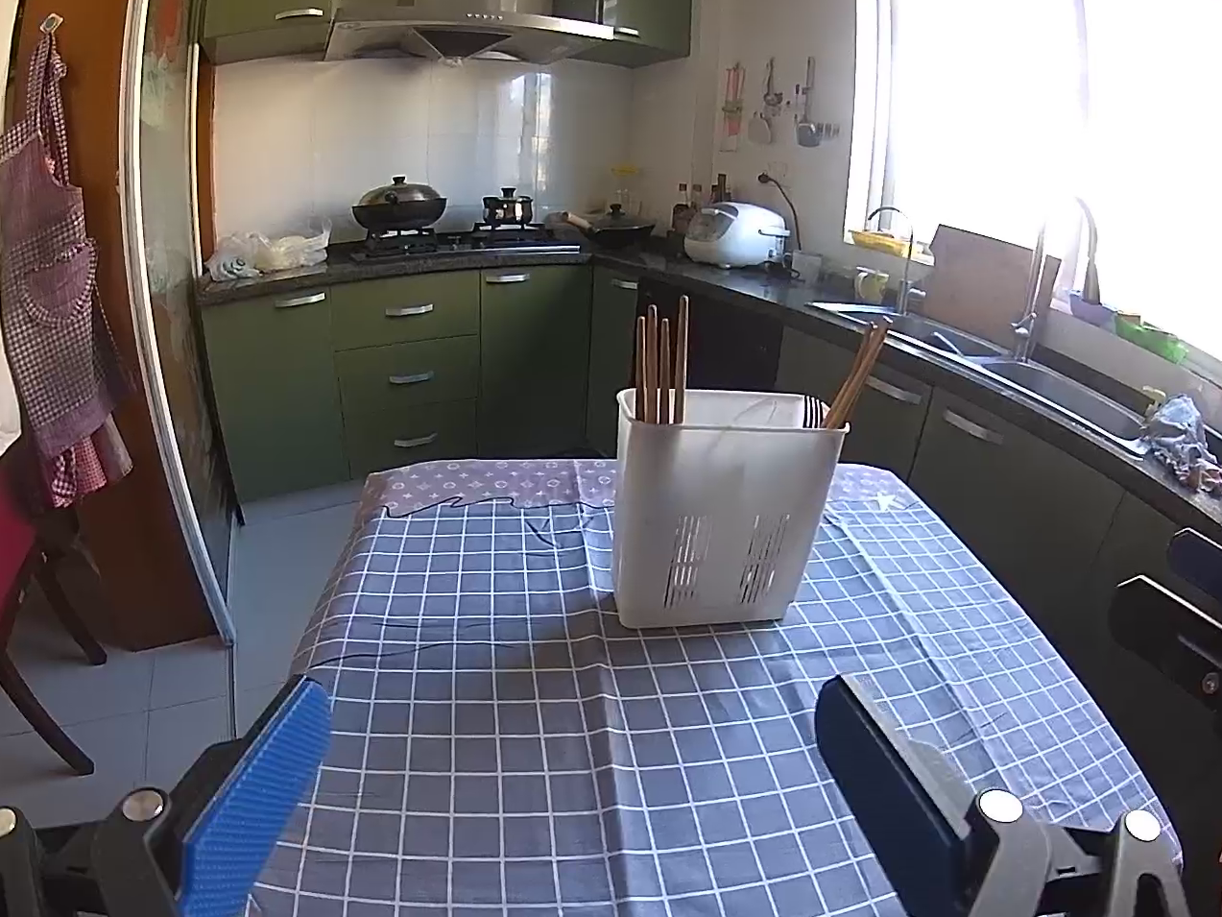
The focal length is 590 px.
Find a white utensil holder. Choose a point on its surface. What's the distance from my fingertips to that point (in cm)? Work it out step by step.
Where the fingertips would meet: pixel (570, 672), depth ≈ 13.1 cm
White utensil holder: pixel (722, 494), depth ≈ 35.5 cm
Forward = object depth - fingertip depth = 35.5 - 13.1 = 22.4 cm
Right of the fingertips ≈ 9.3 cm
Down from the fingertips ≈ -5.0 cm
Straight-line distance = √(forward² + right² + down²) = √(22.4² + 9.3² + (-5.0)²) = 24.8 cm
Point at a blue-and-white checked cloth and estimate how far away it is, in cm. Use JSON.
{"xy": [573, 871], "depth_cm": 25.5}
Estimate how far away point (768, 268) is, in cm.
170.5
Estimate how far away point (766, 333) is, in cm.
124.3
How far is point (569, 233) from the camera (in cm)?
197.6
